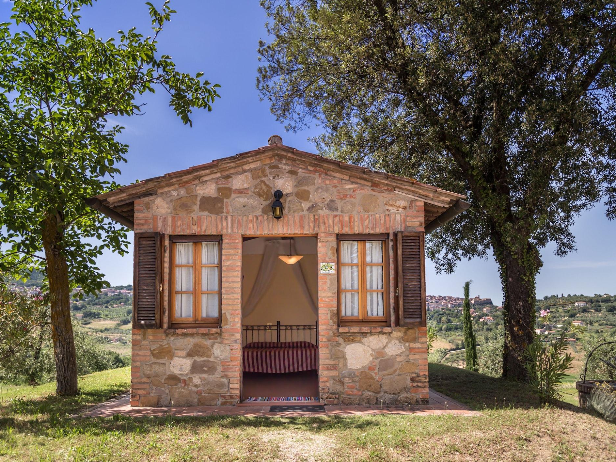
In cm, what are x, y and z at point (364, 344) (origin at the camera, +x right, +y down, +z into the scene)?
(84, 168, 692)

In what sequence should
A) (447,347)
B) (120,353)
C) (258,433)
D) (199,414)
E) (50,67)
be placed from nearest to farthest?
(258,433)
(199,414)
(50,67)
(120,353)
(447,347)

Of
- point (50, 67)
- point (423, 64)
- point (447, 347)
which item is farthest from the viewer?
point (447, 347)

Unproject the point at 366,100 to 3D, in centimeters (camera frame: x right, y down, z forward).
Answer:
(142, -317, 1139)

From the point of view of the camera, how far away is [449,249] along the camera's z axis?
42.2 ft

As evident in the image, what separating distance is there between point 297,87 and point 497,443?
9.82 m

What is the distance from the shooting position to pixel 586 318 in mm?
18802

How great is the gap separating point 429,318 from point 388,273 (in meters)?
15.3

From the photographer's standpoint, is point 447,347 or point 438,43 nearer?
point 438,43

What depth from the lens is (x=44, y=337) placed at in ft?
33.3

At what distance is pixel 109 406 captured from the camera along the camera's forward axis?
23.3 ft

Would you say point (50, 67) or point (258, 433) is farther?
point (50, 67)

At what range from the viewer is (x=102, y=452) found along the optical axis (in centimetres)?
462

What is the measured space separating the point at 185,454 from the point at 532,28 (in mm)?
9604

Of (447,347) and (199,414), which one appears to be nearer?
(199,414)

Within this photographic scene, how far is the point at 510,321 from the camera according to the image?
1025 cm

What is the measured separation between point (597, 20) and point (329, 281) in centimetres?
723

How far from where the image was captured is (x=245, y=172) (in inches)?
281

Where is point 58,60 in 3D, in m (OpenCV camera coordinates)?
(-4.42, -3.02, 8.23)

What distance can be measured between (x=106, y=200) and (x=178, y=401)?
315cm

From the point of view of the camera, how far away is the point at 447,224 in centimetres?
1224

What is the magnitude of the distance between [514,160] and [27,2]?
10157mm

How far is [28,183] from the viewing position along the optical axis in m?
6.70
